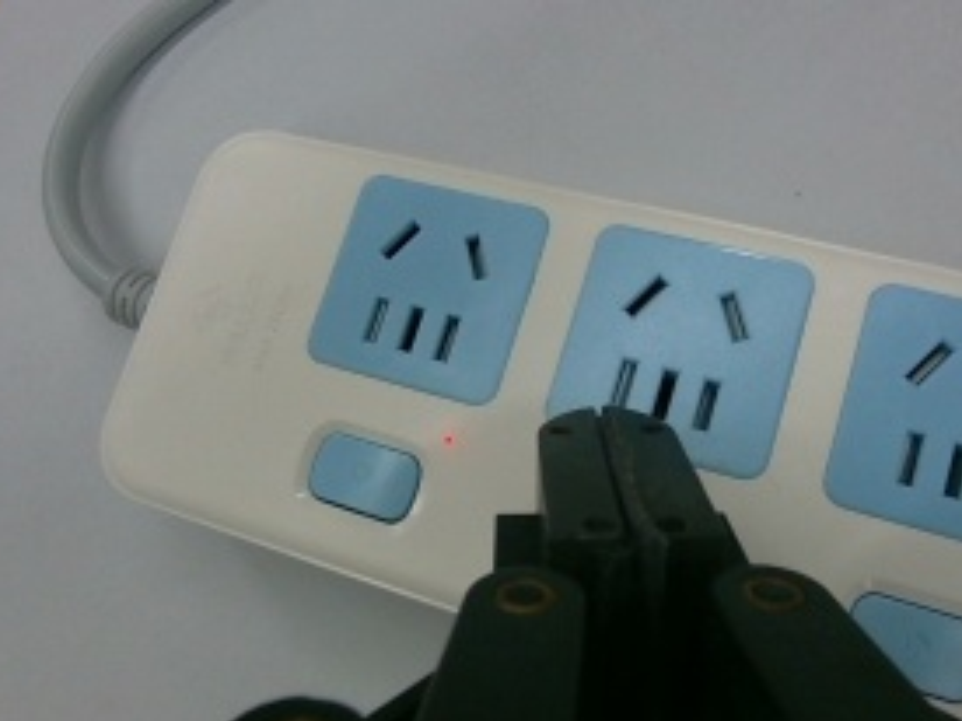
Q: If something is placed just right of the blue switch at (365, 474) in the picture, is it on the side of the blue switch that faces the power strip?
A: yes
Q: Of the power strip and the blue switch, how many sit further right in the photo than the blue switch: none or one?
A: one
